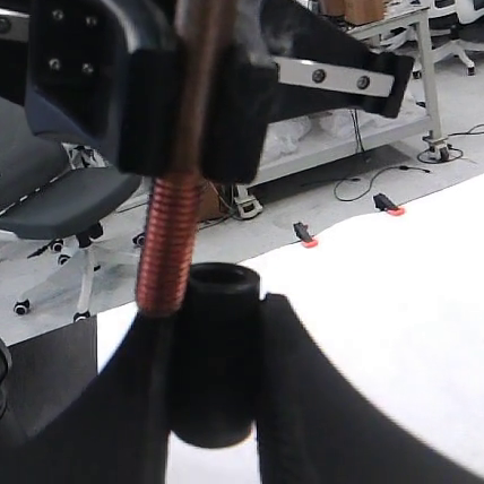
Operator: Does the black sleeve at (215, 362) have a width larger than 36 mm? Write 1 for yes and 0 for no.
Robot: 0
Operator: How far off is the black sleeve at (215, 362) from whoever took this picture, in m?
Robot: Close to 0.106 m.
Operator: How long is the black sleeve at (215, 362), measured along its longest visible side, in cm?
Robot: My estimate is 3.6 cm.
